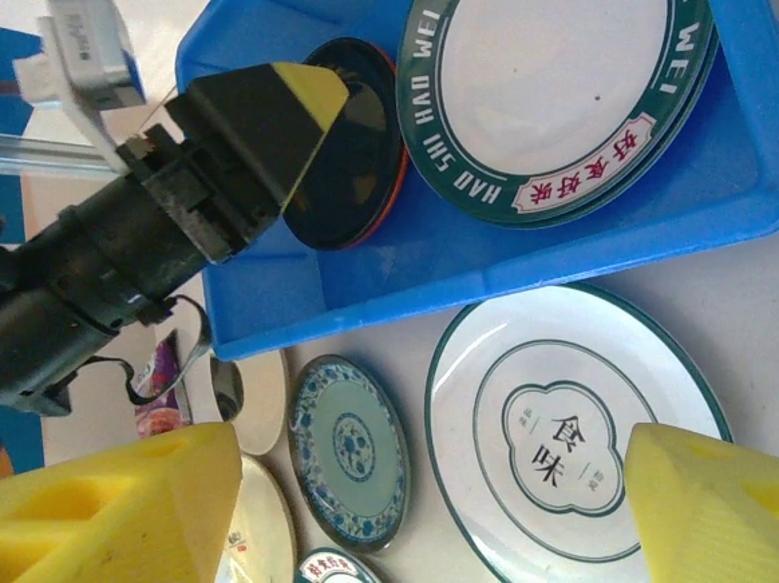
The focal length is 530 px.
Is the white grey-patterned plate seen at column 577, row 435 at a distance of less than 150 mm from the tips of the gripper fingers?
no
With respect to the TCP, which is closer, the black plate seen at column 351, row 143 or the teal patterned plate seen at column 348, row 449?
black plate
Left or right: where is the green-rimmed white plate seen at column 557, row 68 relative to the jaws?
right
Along the line the hand is pointing, how far ahead of the fingertips does the green-rimmed white plate seen at column 557, row 68 lie (mm)? No need to be exact.
219
in my own camera frame should I move up or down so I'm pointing straight at the green-rimmed white plate seen at column 557, row 68
up
